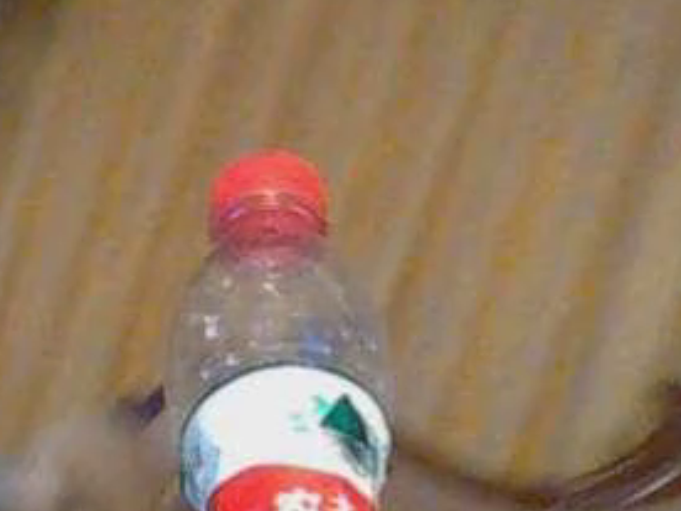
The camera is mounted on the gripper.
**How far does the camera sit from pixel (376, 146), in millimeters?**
Pixel (376, 146) sits about 1819 mm away.

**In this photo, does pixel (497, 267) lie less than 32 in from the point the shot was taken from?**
no

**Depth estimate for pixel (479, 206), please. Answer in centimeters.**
It's about 179.9 cm away.

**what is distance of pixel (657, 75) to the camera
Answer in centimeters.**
Roughly 174.2 cm.

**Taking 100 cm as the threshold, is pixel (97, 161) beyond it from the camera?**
yes

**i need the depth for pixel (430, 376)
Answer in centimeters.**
Its depth is about 179.0 cm.

